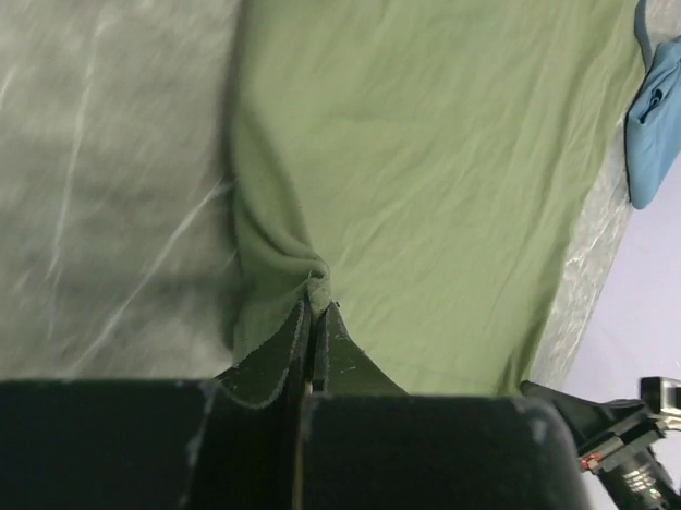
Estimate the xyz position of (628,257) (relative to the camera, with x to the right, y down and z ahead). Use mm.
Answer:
(509, 5, 752)

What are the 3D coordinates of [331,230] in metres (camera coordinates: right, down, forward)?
(-0.005, -0.014, 0.246)

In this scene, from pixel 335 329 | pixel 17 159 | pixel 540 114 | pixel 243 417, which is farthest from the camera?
pixel 540 114

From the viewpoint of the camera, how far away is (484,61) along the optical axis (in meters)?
0.308

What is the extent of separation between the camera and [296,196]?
202 mm

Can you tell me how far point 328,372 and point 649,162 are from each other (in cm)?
74.0

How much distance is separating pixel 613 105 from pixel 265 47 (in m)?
0.497

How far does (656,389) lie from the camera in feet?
1.533

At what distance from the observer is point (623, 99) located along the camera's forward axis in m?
0.534

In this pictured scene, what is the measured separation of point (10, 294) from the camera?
0.494 ft

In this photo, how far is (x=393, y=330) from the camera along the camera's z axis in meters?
0.319

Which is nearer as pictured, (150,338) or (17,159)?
(17,159)

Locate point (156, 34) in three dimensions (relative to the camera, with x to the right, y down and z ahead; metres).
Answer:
(-0.070, -0.084, 0.160)

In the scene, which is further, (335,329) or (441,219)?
(441,219)

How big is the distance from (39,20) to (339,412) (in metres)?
0.167

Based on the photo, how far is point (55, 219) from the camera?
0.154 meters

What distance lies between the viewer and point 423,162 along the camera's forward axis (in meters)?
0.288

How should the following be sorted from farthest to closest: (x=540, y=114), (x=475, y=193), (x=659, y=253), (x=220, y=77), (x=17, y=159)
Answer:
(x=659, y=253) → (x=540, y=114) → (x=475, y=193) → (x=220, y=77) → (x=17, y=159)

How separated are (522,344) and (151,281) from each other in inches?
18.14

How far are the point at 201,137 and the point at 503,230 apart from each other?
30.4 cm

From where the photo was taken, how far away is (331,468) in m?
0.030

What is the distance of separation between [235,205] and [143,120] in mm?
52
